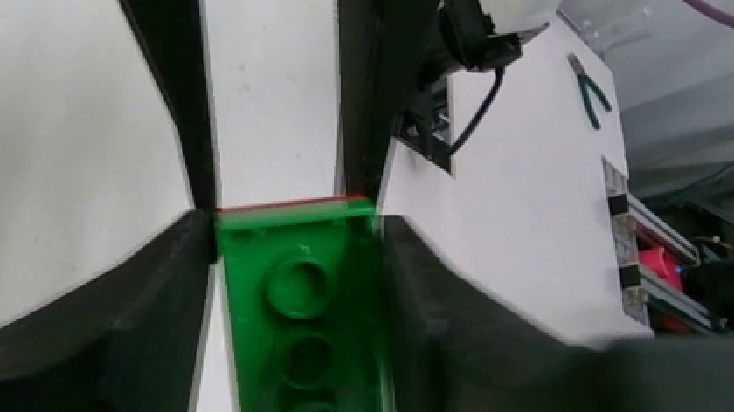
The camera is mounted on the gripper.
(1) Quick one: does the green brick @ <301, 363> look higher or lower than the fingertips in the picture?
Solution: Lower.
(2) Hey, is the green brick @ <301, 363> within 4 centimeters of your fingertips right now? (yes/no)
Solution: Yes.
